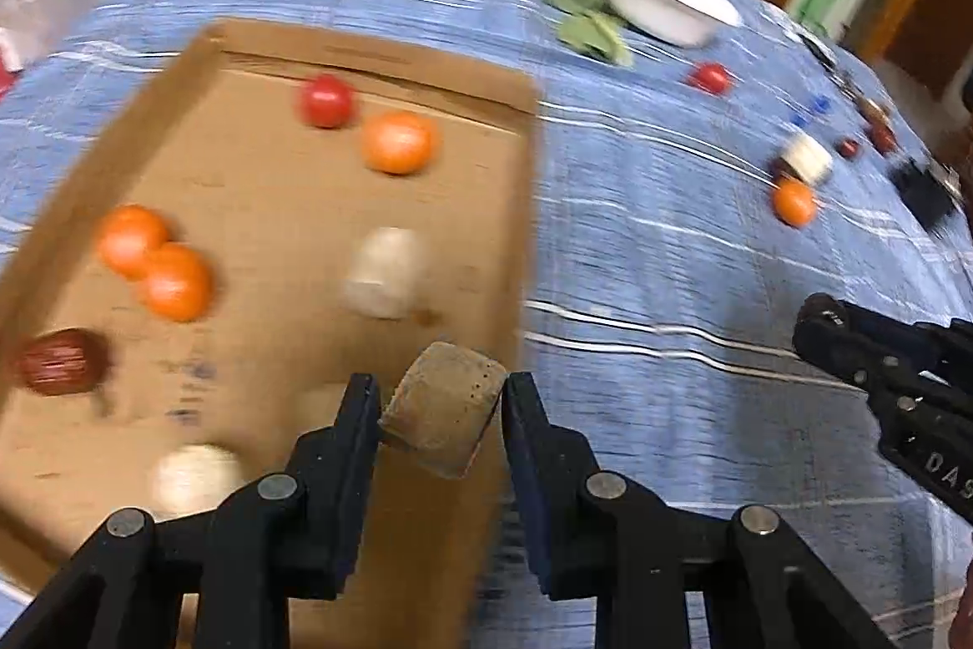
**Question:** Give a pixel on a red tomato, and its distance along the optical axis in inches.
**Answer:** 328,101, 10 inches

